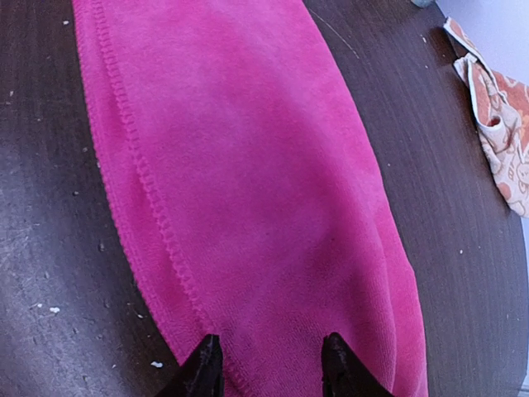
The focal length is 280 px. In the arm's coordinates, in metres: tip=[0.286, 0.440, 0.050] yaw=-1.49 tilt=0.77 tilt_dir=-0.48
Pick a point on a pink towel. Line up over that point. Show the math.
Pink towel: at (259, 237)
Where the gripper would land: (248, 332)
Offset right in the image ≈ 0.006 m
Offset up in the image ≈ 0.043 m
Image right, in the arm's axes = (cos(yaw), sin(yaw)) = (cos(-1.49), sin(-1.49)) = (0.081, -0.997)
Image up, in the arm's axes = (-sin(yaw), cos(yaw)) = (0.997, 0.081)
Move = offset right · image right + offset up · image up = 0.006 · (0.081, -0.997) + 0.043 · (0.997, 0.081) = (0.043, -0.002) m
New position = tip + move = (0.286, 0.440) + (0.043, -0.002) = (0.329, 0.438) m
Distance to move = √(0.043² + (-0.002)²) = 0.043 m
Already lined up (within 0.02 m)? 0.043 ≥ 0.02, so no
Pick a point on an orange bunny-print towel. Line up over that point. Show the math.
Orange bunny-print towel: at (500, 98)
Where the gripper would land: (248, 332)
Offset right in the image ≈ 0.347 m
Offset up in the image ≈ 0.218 m
Image right, in the arm's axes = (cos(yaw), sin(yaw)) = (cos(-1.49), sin(-1.49)) = (0.081, -0.997)
Image up, in the arm's axes = (-sin(yaw), cos(yaw)) = (0.997, 0.081)
Move = offset right · image right + offset up · image up = 0.347 · (0.081, -0.997) + 0.218 · (0.997, 0.081) = (0.245, -0.328) m
New position = tip + move = (0.286, 0.440) + (0.245, -0.328) = (0.531, 0.112) m
Distance to move = √(0.245² + (-0.328)²) = 0.409 m
Already lined up (within 0.02 m)? 0.409 ≥ 0.02, so no
